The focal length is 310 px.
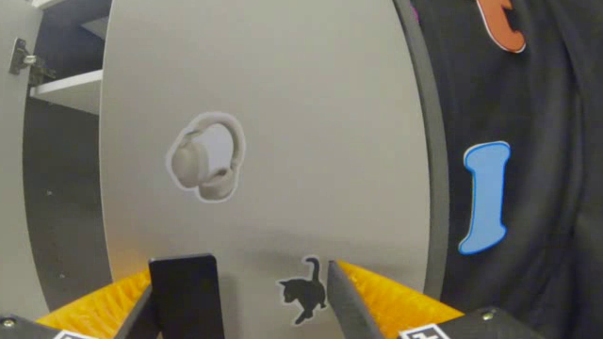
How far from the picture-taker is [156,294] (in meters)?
0.115

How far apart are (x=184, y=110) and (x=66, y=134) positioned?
38.9cm

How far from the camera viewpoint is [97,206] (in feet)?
1.496

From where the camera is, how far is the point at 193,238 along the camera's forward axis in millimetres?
147

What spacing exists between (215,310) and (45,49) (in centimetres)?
46.5

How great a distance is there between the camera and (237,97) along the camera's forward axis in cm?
16.1

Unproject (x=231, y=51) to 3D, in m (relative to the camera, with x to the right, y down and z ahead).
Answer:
(-0.039, -0.078, 0.160)

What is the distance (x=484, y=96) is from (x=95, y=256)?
3.029 feet

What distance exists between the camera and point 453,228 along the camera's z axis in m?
0.674

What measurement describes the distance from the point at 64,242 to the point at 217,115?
0.410 m

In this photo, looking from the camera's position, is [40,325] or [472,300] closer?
[40,325]

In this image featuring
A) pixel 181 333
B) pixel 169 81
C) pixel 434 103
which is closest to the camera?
pixel 181 333

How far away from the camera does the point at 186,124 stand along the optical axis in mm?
148

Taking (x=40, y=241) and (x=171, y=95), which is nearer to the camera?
(x=171, y=95)

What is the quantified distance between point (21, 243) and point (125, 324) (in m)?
0.338

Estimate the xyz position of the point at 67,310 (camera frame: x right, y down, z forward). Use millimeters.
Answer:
(-88, 68, 81)

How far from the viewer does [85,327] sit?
7.4 centimetres

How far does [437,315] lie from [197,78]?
0.173 m

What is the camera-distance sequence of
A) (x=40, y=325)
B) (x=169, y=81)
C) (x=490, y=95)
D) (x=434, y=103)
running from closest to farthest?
1. (x=40, y=325)
2. (x=169, y=81)
3. (x=434, y=103)
4. (x=490, y=95)

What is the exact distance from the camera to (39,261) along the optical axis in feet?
0.929

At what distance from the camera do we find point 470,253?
2.227 ft

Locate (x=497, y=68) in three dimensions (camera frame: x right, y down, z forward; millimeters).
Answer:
(520, -268, 615)

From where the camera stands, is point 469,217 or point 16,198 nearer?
point 16,198
